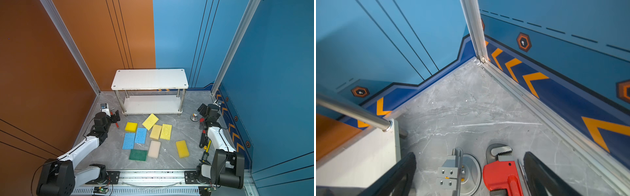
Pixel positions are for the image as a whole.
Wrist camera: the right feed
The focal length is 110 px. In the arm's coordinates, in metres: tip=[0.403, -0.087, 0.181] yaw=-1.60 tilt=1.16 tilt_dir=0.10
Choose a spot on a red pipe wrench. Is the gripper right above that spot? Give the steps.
Red pipe wrench: pixel (502, 174)
Where the gripper would land: (490, 174)
Offset right in the image ≈ 0.021 m
Offset up in the image ≈ 0.000 m
Image right, in the arm's axes = (cos(yaw), sin(yaw)) = (cos(-1.60), sin(-1.60)) = (-0.029, -1.000)
Image up, in the arm's axes = (-sin(yaw), cos(yaw)) = (1.000, -0.029)
Move = offset right * image right + offset up * image up = 0.021 * (-0.029, -1.000) + 0.000 * (1.000, -0.029) = (-0.001, -0.021) m
Target = tip + move = (0.403, -0.087) + (-0.001, -0.021) = (0.402, -0.108) m
Distance to move = sqrt((-0.001)^2 + (-0.021)^2) = 0.021 m
Lined up (within 0.02 m)? 0.021 >= 0.02, so no
